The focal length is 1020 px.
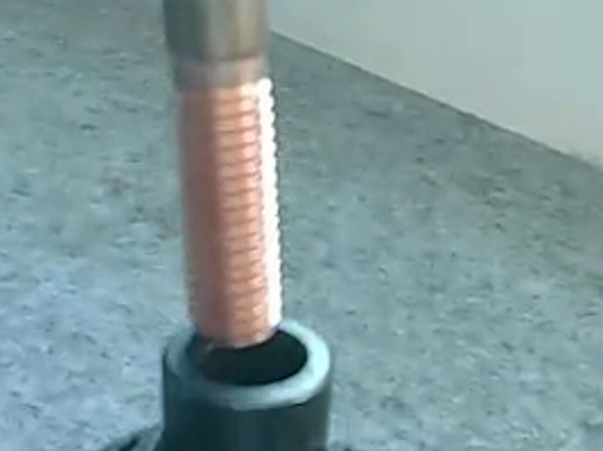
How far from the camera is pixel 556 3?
46.7 cm

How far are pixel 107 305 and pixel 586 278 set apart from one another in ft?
0.61

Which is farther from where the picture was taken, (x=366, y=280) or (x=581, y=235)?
(x=581, y=235)

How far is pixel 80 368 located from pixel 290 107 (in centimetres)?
21.3

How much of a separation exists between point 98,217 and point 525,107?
0.22 metres

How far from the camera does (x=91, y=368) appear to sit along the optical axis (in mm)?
313

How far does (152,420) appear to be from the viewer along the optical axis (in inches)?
11.71

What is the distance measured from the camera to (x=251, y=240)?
10.5cm

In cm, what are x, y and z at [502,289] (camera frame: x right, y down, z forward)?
(7.6, 2.4, 38.3)

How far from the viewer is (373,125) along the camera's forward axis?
484 millimetres

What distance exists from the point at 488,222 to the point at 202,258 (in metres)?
0.33

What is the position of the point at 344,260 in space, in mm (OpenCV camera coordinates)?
(16, 13, 384)

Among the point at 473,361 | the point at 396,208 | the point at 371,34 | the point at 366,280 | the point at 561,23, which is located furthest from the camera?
the point at 371,34

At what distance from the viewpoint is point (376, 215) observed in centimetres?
41.5

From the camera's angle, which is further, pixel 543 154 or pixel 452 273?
pixel 543 154

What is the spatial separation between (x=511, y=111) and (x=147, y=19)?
0.662 feet

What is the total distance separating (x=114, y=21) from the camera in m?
0.55

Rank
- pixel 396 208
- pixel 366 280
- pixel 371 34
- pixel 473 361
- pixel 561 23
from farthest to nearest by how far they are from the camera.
1. pixel 371 34
2. pixel 561 23
3. pixel 396 208
4. pixel 366 280
5. pixel 473 361

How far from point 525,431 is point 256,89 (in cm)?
24.0

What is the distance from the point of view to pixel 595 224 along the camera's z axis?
43.2 cm

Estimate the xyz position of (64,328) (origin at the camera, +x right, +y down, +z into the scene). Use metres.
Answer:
(-0.077, 0.033, 0.327)

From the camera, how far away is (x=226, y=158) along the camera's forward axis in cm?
10.3

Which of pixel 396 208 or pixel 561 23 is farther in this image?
pixel 561 23
